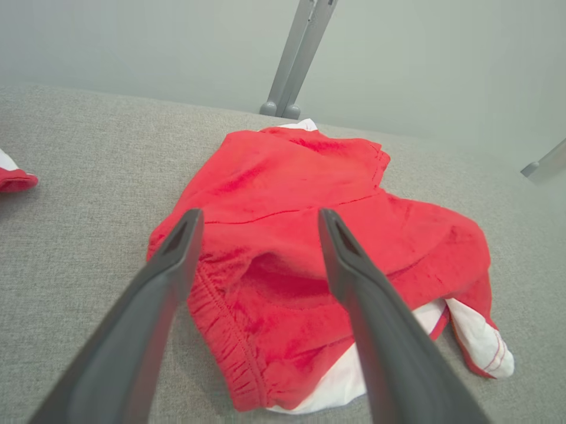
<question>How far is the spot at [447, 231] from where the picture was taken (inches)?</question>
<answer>9.5 inches</answer>
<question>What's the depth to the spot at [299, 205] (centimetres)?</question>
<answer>20.5 centimetres</answer>
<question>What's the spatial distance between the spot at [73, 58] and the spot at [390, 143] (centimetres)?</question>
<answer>61.7 centimetres</answer>
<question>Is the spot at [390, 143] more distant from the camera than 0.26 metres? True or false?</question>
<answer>true</answer>
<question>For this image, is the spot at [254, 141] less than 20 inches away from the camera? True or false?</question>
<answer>true</answer>
